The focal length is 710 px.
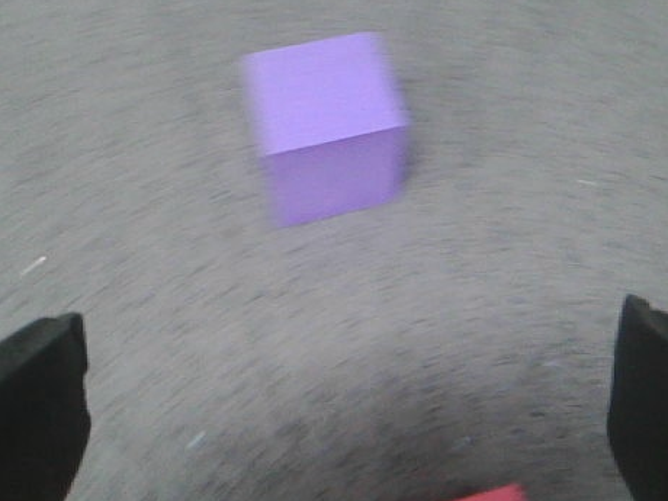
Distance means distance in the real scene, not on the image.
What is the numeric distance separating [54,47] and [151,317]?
19.6cm

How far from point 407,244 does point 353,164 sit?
51 mm

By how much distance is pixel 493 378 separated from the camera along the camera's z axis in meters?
0.311

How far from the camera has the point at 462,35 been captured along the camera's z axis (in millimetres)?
416

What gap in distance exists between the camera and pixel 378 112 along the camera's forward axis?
310 mm

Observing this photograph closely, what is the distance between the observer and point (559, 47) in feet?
1.337

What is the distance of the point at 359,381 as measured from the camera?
0.313 meters

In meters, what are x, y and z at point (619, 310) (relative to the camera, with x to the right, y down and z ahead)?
(0.129, 0.027, 0.325)

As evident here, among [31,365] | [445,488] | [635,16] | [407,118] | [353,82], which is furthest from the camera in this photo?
[635,16]

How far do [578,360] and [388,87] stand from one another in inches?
5.76

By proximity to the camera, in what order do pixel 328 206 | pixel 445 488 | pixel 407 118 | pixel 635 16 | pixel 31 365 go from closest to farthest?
pixel 31 365, pixel 445 488, pixel 328 206, pixel 407 118, pixel 635 16

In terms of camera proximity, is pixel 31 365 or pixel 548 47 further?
pixel 548 47

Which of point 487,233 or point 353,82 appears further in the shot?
point 487,233

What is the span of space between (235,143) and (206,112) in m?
0.028

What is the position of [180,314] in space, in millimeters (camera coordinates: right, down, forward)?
(-70, 29, 333)

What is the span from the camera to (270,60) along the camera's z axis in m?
0.331

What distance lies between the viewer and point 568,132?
376mm

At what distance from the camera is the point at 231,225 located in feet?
1.166

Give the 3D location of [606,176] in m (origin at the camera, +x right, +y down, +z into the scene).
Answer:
(0.139, -0.038, 0.361)

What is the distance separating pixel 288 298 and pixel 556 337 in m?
0.122

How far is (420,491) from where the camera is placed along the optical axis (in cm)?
29.0

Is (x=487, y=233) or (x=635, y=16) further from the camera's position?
(x=635, y=16)

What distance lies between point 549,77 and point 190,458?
274 mm
